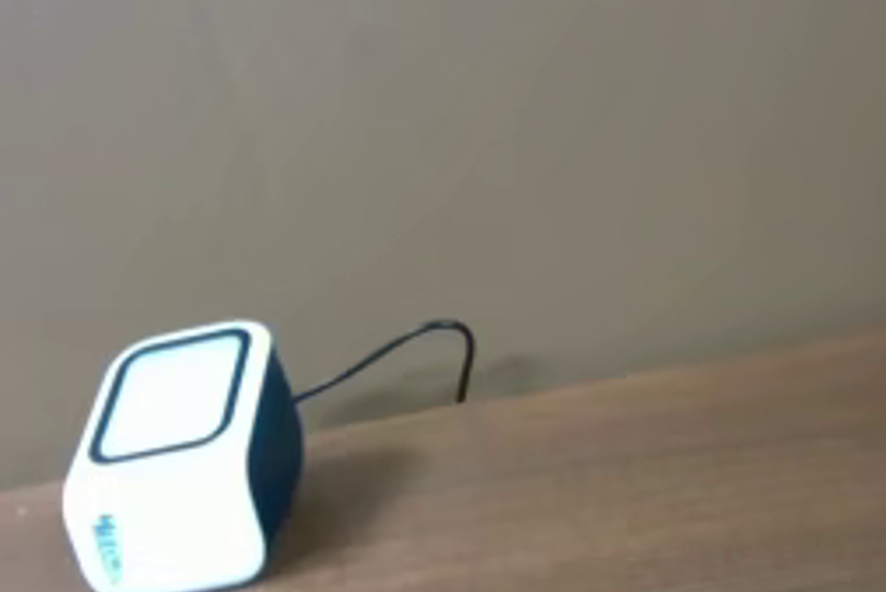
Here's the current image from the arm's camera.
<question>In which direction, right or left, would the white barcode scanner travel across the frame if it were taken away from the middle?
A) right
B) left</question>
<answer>B</answer>
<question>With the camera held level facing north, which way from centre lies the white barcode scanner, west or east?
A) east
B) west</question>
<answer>B</answer>
